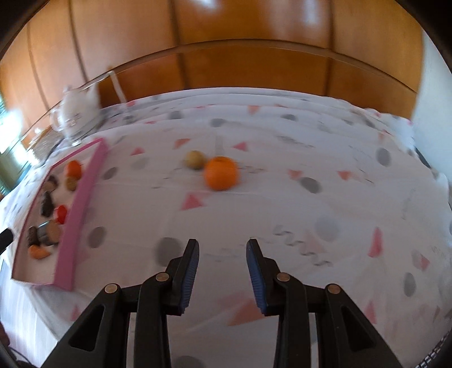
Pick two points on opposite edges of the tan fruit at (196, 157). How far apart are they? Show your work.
Actual span ~ 2.7 cm
Edge pixels: (191, 169), (199, 151)
Span in pixels = sqrt((199 - 191)**2 + (169 - 151)**2) = 20 px
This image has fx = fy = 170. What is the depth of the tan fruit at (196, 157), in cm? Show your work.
Distance from the camera = focal length * actual span / span in pixels = 170 * 2.7 / 20 = 23.0 cm
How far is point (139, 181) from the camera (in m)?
0.229
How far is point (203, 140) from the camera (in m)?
0.281
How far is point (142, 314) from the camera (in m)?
0.051
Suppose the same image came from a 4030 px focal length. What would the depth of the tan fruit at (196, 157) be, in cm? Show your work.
Distance from the camera = focal length * actual span / span in pixels = 4030 * 2.7 / 20 = 544.0 cm
